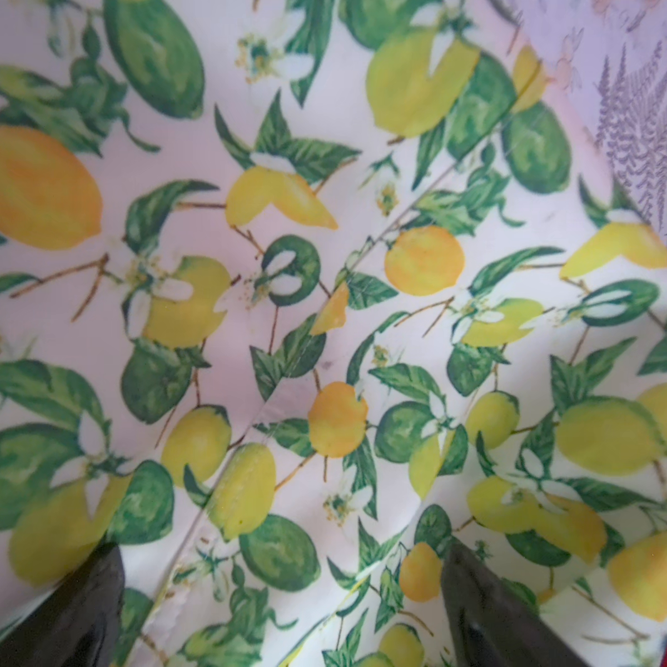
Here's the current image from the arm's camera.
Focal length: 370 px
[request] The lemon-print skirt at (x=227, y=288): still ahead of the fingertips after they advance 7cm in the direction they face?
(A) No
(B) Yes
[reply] A
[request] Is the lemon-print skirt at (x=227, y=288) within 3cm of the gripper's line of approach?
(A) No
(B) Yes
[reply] A
